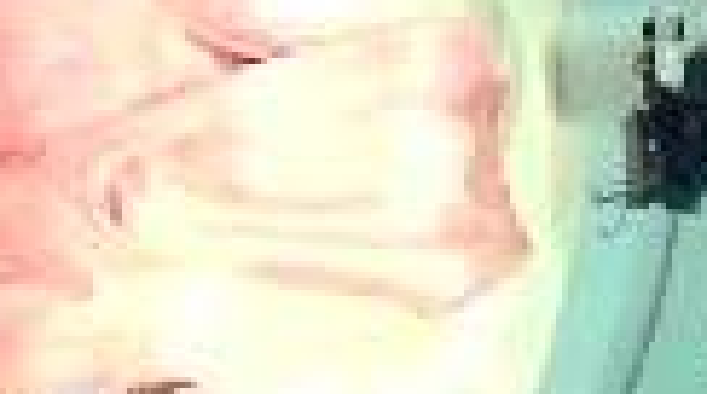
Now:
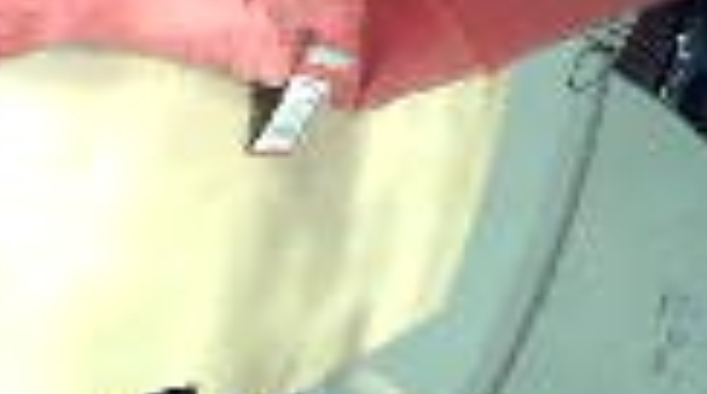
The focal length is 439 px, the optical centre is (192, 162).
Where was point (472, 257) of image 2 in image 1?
[567, 335]
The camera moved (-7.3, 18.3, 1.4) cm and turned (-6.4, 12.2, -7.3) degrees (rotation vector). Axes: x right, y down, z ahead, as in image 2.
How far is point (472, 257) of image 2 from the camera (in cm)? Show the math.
Same point in image 1: (567, 335)
Lens distortion: too large to triangulate
Depth by eye ≈ 108.9 cm
